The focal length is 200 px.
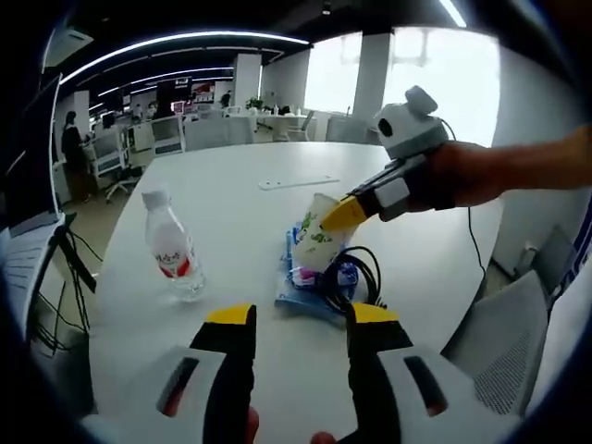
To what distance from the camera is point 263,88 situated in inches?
225.64

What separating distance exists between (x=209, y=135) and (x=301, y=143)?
0.576 meters

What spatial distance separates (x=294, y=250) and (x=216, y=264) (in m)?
0.170

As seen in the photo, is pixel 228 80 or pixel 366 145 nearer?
pixel 366 145

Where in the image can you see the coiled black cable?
(365, 272)

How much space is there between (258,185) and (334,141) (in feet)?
6.727

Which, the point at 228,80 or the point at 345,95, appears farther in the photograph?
the point at 228,80

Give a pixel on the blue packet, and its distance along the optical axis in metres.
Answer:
(310, 289), 0.278 metres

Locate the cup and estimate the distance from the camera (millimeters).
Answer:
(319, 242), 216 millimeters

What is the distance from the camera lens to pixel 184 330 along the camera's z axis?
0.201m

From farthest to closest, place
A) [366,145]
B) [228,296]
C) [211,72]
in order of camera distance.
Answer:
[211,72]
[366,145]
[228,296]

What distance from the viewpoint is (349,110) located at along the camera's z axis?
305.4cm

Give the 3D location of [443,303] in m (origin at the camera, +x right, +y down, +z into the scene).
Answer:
(0.267, 0.156, 0.273)

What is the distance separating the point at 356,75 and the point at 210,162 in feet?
11.185

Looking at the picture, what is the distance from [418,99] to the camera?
0.151 meters

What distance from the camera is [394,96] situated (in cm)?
229.3

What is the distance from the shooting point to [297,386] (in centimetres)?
16.8

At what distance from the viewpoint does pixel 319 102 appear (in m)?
3.771

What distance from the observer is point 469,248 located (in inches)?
16.72

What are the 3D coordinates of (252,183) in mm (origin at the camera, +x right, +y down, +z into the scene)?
(-159, -118, 597)
